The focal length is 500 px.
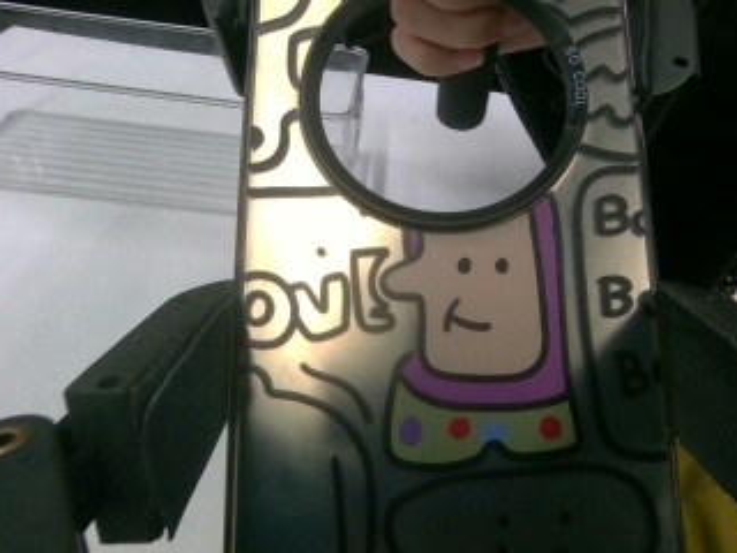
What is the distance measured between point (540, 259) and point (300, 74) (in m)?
0.053

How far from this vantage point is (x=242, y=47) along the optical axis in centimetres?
10.8

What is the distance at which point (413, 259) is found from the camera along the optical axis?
8.2 cm

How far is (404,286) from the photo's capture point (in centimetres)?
8.2

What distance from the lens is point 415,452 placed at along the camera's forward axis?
0.076m

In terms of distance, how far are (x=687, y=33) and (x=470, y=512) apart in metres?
0.105

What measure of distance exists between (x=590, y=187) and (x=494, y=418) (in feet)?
0.138

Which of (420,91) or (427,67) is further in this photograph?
(420,91)

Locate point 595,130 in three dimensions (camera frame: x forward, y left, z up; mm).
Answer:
(85, -40, 26)

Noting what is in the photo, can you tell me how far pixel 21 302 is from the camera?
0.241m

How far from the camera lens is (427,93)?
0.471 m

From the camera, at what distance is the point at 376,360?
0.261ft

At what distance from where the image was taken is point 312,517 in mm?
76

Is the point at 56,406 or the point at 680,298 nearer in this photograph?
the point at 680,298

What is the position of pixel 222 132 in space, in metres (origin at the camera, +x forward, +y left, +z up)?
(0.373, 0.108, 0.106)

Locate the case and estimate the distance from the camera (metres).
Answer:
(459, 381), 0.078 metres

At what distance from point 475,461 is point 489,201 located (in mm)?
293

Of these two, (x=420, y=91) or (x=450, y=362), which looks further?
(x=420, y=91)
